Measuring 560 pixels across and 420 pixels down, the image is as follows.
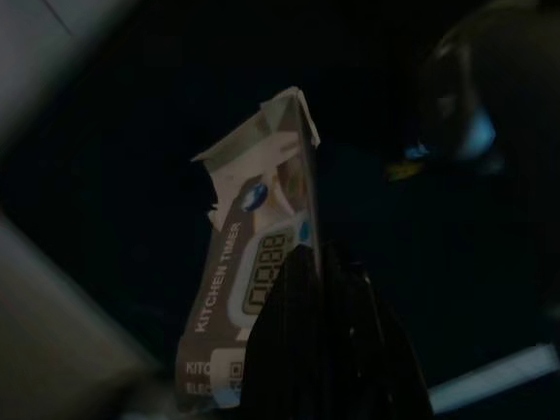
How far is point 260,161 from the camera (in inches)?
6.92

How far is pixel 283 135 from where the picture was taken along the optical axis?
0.544 ft

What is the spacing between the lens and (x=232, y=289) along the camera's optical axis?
0.138 m

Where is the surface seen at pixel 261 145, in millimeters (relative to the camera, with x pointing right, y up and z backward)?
(-8, 28, -176)

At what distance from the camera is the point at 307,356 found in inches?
2.73

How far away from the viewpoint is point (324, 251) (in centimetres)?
10.1

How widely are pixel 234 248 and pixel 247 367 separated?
0.086m

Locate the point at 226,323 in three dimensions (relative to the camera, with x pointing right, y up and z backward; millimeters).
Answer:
(-17, -35, -124)

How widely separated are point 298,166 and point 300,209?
0.019m

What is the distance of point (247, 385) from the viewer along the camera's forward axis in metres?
0.068

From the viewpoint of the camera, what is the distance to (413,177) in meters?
0.363

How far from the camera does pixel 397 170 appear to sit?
0.364m

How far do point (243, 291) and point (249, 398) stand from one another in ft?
0.223

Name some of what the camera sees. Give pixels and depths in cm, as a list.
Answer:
- torn kitchen-timer wrapper (255,283): 13.3 cm
